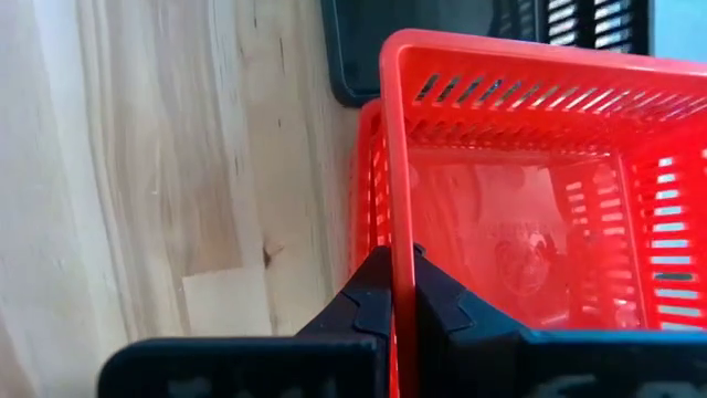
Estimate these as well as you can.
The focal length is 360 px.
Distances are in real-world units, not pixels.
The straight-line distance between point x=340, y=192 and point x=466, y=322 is 17.2cm.
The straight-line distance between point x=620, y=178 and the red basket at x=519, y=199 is 6.4cm.
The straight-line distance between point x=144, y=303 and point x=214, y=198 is 6.9cm.
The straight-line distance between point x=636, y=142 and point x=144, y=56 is 25.9cm.
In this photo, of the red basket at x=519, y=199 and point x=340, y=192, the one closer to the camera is the red basket at x=519, y=199.
